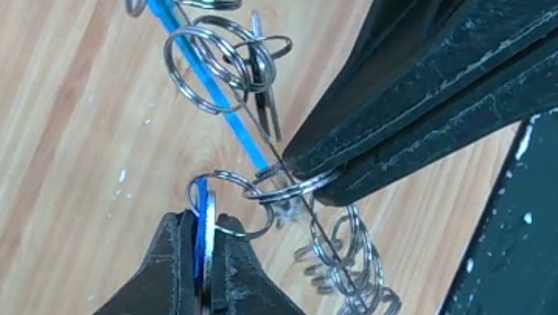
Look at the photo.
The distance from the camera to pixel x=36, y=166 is 17 inches.
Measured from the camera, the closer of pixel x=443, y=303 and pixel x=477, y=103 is pixel x=477, y=103.
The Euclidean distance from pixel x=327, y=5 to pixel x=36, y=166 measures 8 inches.
